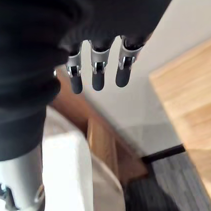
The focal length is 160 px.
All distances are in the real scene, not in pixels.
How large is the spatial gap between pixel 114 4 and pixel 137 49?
0.07 m

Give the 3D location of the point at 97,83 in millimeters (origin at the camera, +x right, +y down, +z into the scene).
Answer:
(-11, -28, 205)

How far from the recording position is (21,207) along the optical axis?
10.3 cm

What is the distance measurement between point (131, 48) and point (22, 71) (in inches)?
4.20

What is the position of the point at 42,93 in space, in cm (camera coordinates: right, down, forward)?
(-2.7, -0.6, 6.6)

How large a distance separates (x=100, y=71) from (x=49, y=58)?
0.425 feet

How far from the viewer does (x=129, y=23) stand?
85 mm

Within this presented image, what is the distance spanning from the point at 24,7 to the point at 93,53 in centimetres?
11.1

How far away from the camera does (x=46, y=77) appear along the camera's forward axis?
6.5cm

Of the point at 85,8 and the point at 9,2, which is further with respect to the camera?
the point at 85,8

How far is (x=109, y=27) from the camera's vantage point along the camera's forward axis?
0.272ft

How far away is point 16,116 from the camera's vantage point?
0.06 metres

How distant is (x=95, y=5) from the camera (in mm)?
66

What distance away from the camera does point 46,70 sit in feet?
0.20

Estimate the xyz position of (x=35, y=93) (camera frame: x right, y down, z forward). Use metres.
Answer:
(-0.030, -0.005, 0.063)

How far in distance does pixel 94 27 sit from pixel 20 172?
0.294 feet

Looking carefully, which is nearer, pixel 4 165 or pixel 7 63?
pixel 7 63

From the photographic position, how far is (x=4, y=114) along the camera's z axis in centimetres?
5.9

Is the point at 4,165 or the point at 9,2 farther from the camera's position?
the point at 4,165

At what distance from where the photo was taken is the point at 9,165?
77 millimetres

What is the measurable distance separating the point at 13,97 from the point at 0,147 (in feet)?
0.10
